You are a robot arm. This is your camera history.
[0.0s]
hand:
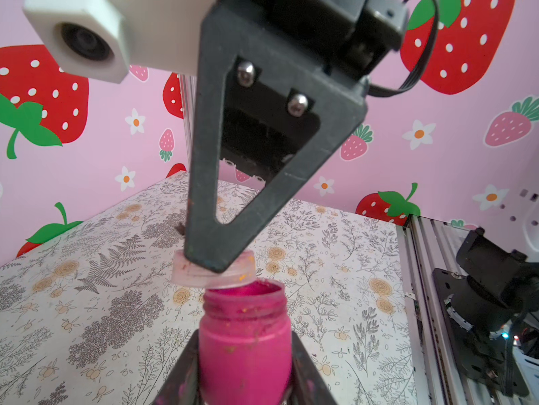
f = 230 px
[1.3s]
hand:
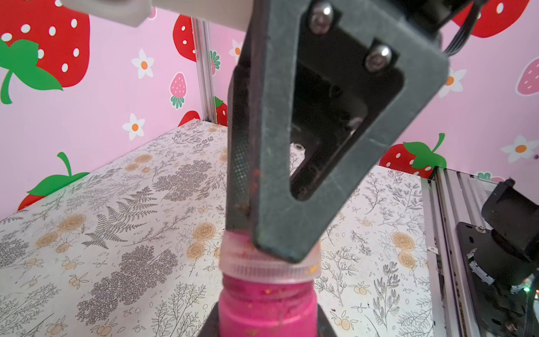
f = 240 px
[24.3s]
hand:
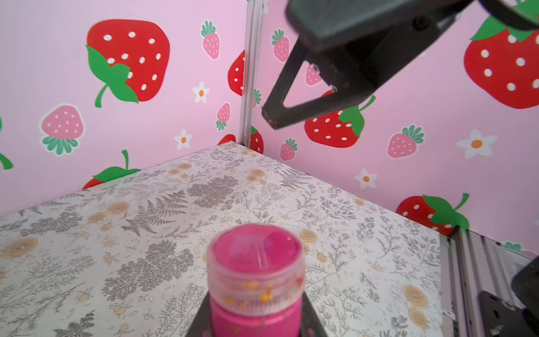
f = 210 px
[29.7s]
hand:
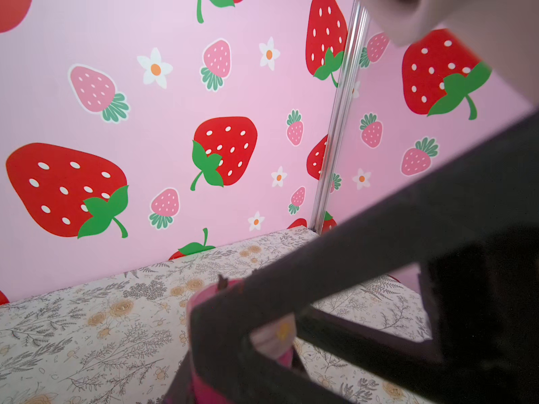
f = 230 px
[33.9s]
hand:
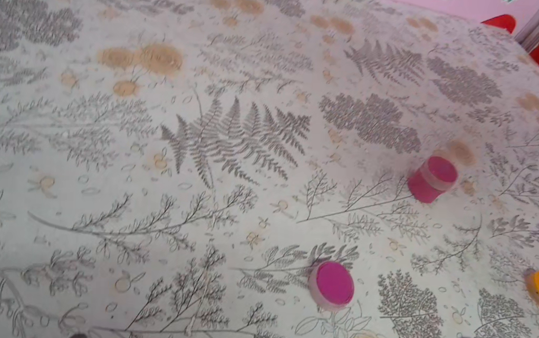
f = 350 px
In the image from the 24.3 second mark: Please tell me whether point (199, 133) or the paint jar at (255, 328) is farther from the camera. point (199, 133)
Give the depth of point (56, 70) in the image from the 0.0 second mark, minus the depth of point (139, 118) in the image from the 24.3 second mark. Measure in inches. -5.0
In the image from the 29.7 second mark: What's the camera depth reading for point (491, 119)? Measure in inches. 19.8
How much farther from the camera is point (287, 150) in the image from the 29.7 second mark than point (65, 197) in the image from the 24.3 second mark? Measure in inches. 9.8
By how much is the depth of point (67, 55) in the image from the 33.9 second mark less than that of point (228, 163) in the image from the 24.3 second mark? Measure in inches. 16.0
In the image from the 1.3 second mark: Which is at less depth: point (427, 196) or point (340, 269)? point (340, 269)
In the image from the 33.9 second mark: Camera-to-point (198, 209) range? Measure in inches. 10.7
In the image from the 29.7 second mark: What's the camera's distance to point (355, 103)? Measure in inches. 28.7
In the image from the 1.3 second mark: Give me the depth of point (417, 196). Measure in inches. 20.9
